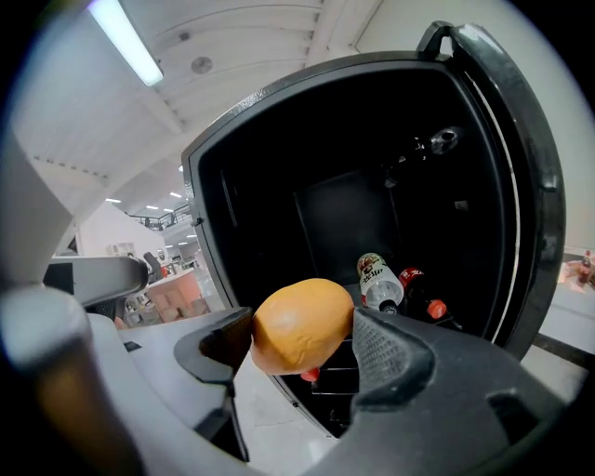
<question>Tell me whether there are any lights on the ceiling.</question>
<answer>Yes, there are lights on the ceiling.</answer>
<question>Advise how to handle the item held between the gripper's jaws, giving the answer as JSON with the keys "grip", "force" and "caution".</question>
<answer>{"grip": "hold it on both sides around its middle", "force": "gentle but steady", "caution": "avoid squashing it or knocking it against the compartment's edge"}</answer>
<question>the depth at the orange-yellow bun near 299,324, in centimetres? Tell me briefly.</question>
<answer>Maybe 9.3 cm.</answer>
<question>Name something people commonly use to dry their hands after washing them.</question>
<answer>A towel</answer>
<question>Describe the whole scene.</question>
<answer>A gripper holds a rounded orange-yellow item in front of an open black compartment with a few bottle-like items inside. Behind it is a bright indoor space with a pale ceiling and lights. Much of the edge of the view is dark because of the wide, rounded lens.</answer>
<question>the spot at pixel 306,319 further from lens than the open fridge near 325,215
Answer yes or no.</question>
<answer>No.</answer>
